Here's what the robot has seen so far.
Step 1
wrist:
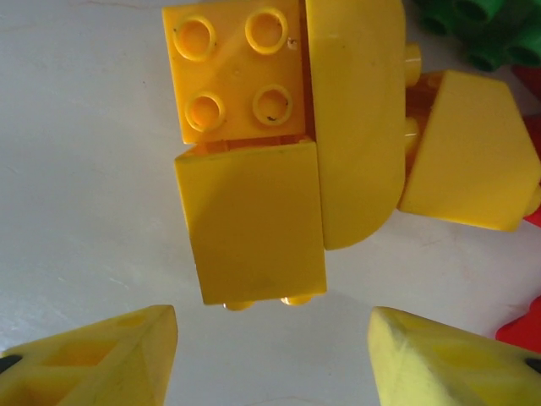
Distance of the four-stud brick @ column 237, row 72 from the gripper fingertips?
Close to 7 centimeters.
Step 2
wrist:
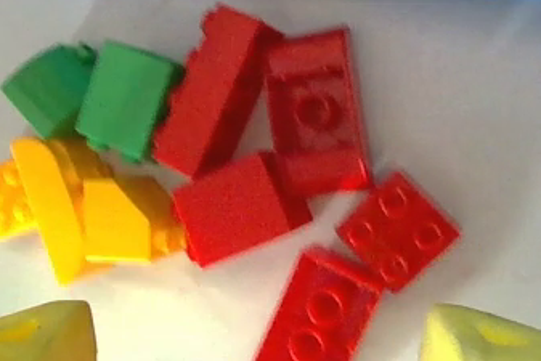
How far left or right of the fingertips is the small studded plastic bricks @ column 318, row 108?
About 2 centimeters right.
